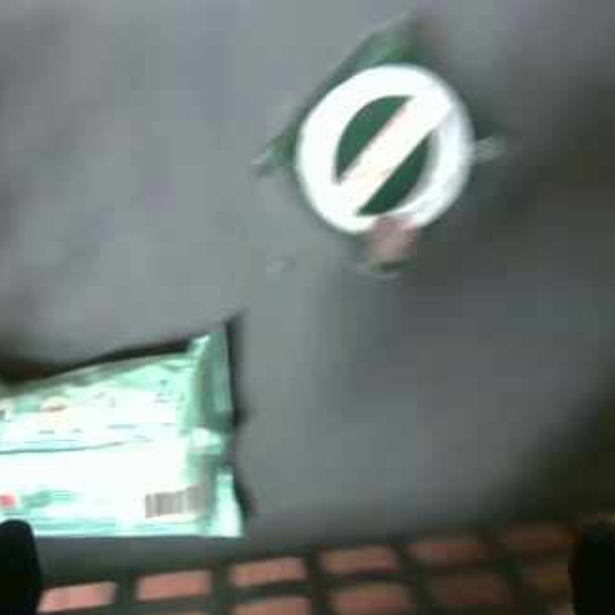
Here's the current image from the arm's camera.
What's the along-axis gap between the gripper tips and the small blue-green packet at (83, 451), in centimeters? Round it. 11
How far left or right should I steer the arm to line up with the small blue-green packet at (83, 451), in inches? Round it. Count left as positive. 3
